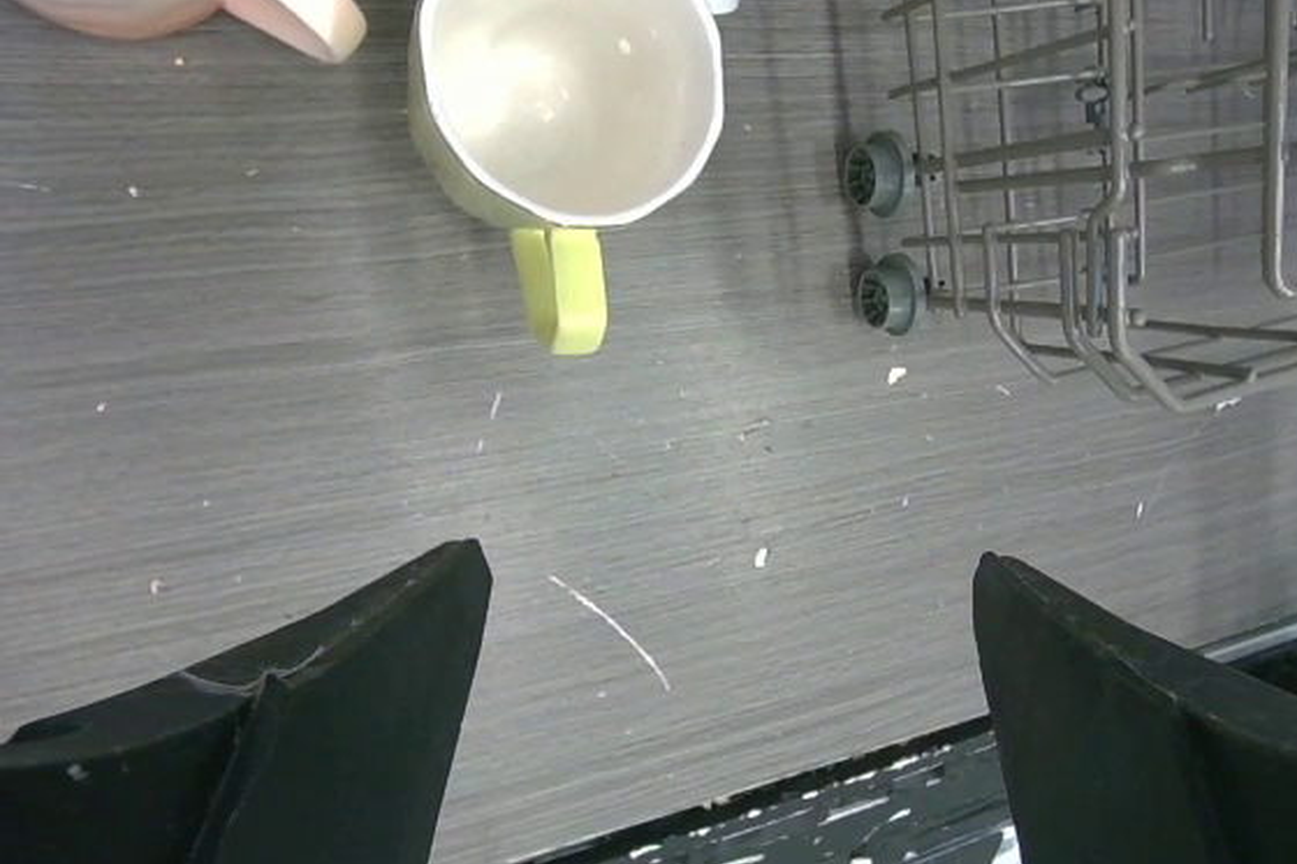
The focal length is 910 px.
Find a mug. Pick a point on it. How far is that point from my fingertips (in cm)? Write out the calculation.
Where the fingertips would meet: at (727, 563), depth ≈ 14.9 cm
Mug: at (563, 110), depth ≈ 33.0 cm
Ahead = object depth - fingertip depth = 33.0 - 14.9 = 18.1 cm
Right of the fingertips ≈ -6.2 cm
Down from the fingertips ≈ -14.5 cm
Distance = √(ahead² + right² + down²) = √(18.1² + (-6.2)² + (-14.5)²) = 24.0 cm
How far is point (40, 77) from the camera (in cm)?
28.1
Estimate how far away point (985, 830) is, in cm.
50.0
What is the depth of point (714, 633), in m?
0.413
